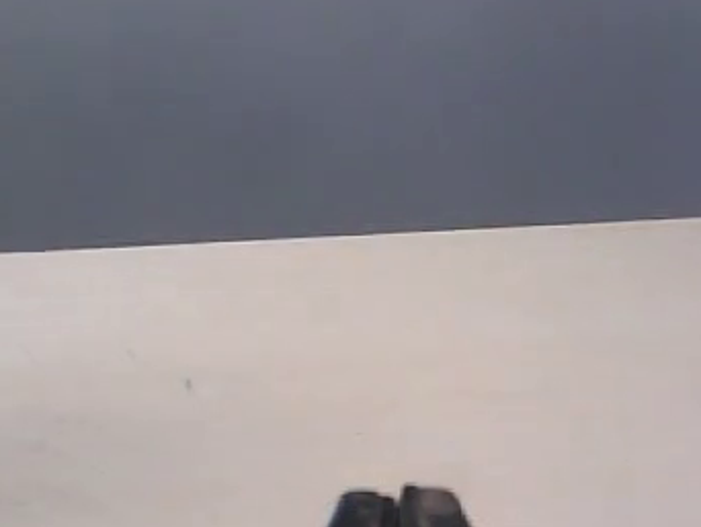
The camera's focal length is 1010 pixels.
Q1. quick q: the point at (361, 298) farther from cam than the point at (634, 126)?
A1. nope

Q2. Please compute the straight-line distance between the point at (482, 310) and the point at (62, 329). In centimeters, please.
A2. 25.8 centimeters

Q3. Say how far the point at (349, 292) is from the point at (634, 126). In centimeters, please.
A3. 38.5 centimeters

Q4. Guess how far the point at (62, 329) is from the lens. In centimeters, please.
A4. 62.7 centimeters

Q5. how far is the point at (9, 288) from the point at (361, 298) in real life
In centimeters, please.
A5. 23.1 centimeters

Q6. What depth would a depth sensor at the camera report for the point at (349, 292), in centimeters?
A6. 65.6 centimeters

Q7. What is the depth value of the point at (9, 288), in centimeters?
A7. 67.5 centimeters

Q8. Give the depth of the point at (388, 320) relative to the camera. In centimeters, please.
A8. 62.0 centimeters

